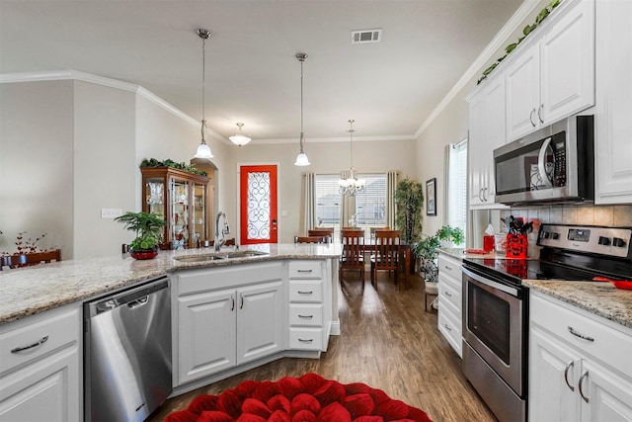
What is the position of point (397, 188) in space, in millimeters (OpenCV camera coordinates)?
(1729, -482, 6570)

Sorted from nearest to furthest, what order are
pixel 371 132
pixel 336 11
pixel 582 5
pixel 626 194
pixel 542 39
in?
1. pixel 626 194
2. pixel 582 5
3. pixel 542 39
4. pixel 336 11
5. pixel 371 132

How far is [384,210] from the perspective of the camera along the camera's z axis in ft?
22.1

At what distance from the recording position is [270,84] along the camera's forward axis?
394 cm

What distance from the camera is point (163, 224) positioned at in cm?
231

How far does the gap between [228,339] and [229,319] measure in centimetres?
14

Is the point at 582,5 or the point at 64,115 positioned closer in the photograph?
the point at 582,5

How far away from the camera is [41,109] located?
144 inches

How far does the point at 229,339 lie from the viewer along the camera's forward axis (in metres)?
2.20

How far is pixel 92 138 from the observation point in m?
3.74

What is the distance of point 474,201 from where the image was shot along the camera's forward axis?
2.82m

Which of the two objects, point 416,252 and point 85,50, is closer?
point 85,50

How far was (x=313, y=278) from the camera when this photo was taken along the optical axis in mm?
2539

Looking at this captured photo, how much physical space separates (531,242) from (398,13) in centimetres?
210

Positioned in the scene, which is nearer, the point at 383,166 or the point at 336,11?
the point at 336,11

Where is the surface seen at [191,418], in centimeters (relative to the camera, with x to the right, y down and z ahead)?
(-37, 61, 92)

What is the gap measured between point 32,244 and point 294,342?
3434 millimetres

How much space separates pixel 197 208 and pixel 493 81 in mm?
4449

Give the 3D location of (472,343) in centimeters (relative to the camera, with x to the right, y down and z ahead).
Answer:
(106, 89, 209)

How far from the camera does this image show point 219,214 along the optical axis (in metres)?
2.80

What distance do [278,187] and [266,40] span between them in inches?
165

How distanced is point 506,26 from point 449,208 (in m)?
2.36

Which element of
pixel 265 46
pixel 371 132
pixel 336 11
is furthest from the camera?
pixel 371 132
